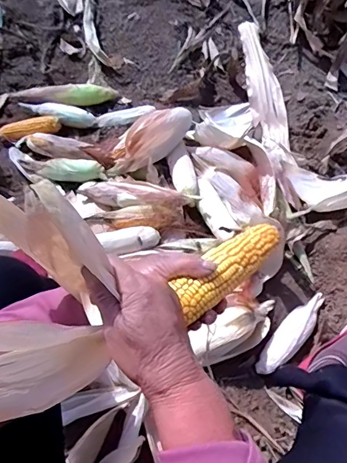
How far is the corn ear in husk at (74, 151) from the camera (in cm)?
105.7
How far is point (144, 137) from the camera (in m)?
0.972
